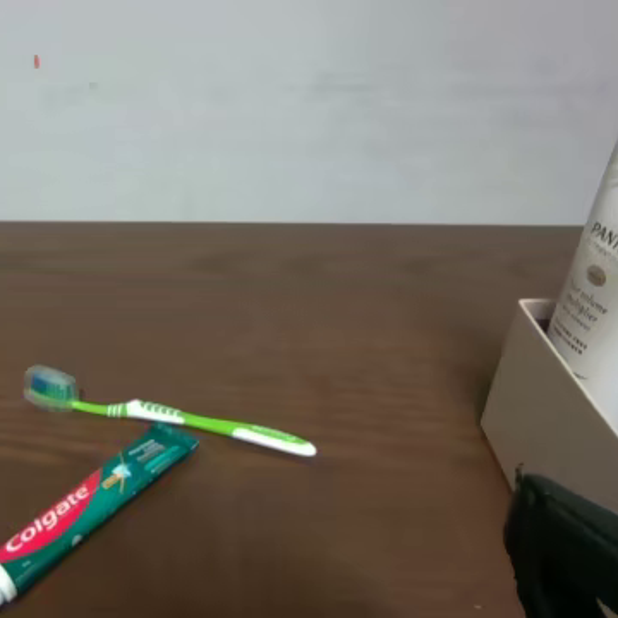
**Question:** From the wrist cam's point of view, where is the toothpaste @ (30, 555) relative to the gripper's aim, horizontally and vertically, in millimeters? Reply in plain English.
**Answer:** To aim the arm at the toothpaste @ (30, 555), jog it 91 mm left and 140 mm down.

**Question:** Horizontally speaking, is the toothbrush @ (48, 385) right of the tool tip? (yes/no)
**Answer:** No

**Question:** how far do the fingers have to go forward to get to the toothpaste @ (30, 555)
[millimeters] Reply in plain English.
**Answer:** Counting only the direction the gripper points, the toothpaste @ (30, 555) is ahead of the jaw tips by 107 mm.

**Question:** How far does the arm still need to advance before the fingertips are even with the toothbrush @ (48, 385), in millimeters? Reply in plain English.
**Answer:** Looking down the gripper's axis, the fingertips are behind the toothbrush @ (48, 385) by 228 mm.

